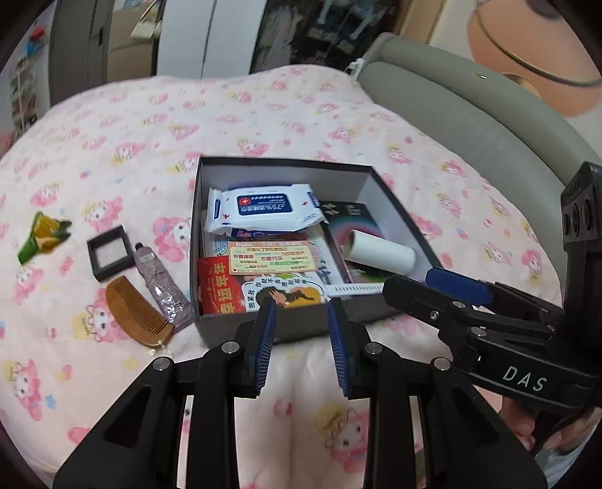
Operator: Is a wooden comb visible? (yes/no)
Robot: Yes
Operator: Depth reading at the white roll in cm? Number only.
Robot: 30.1
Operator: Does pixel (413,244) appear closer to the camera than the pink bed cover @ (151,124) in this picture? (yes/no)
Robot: Yes
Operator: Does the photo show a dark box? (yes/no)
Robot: Yes
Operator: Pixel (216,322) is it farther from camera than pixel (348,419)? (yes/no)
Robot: No
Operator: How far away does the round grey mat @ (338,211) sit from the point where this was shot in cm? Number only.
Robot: Not found
